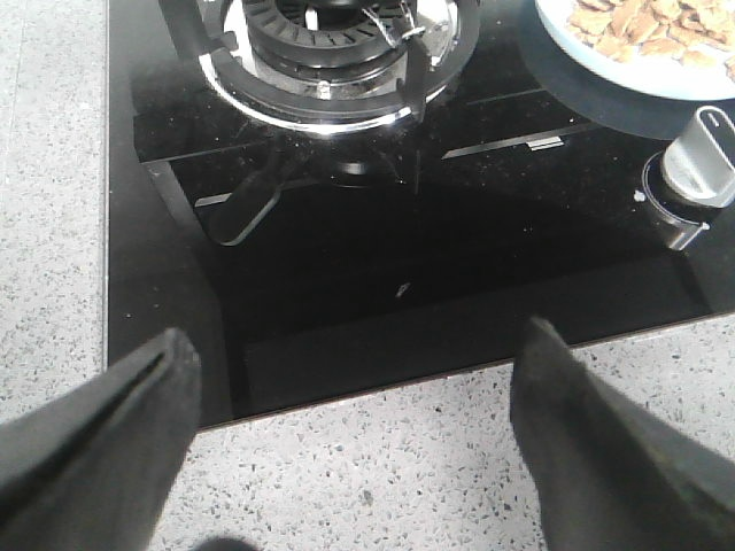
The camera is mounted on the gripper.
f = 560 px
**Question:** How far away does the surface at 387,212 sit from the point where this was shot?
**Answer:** 0.308 meters

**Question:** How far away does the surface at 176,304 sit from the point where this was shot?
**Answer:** 0.284 meters

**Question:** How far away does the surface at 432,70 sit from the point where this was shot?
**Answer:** 0.350 meters

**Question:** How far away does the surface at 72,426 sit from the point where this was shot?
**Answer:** 0.073 meters

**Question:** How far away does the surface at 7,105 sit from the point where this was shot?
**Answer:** 0.360 meters

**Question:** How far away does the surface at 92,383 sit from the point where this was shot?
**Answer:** 0.084 meters

